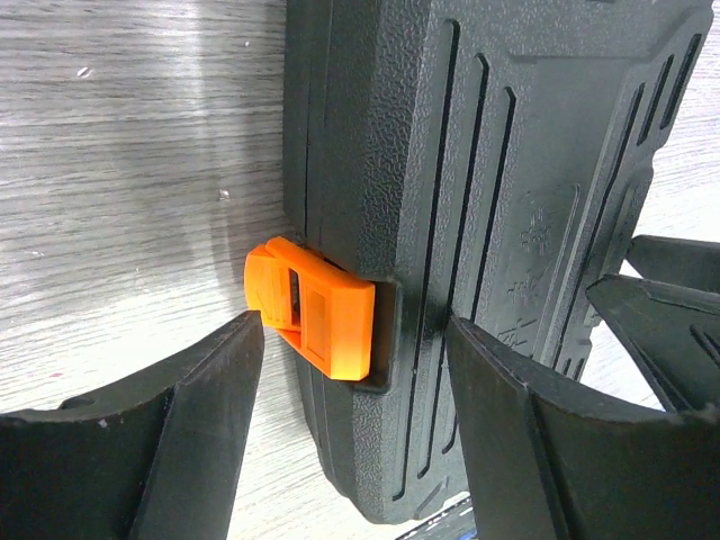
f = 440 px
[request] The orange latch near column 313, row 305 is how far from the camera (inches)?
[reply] About 5.6 inches.
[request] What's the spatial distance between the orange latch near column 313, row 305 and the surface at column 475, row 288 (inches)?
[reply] About 2.1 inches.
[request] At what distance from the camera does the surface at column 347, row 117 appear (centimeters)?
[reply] About 11.1 centimeters.
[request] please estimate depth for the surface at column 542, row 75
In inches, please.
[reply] About 4.8 inches.
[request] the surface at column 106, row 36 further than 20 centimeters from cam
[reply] No.
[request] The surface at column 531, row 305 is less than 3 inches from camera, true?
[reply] No.
